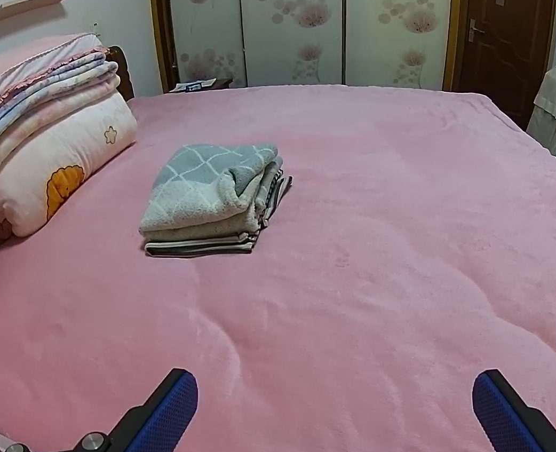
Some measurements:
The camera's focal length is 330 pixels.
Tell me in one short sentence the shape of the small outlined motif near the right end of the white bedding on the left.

It is shaped like a star.

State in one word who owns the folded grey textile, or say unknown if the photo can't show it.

Unknown.

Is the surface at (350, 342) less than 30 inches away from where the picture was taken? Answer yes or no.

Yes

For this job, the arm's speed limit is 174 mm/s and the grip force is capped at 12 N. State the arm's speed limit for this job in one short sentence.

The arm's speed limit is 174 mm/s.

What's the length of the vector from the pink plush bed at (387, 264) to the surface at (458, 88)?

104.0 inches

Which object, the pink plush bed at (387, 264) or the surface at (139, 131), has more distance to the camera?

The surface at (139, 131)

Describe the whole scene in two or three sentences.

A wide bed covered in a plush pink spread fills most of the view, with a folded grey and white textile lying on it. Folded bedding is piled on the left, and floral-patterned panels and a brown door stand in the background. Two dark gripper fingers with blue inner faces reach in from the bottom corners.

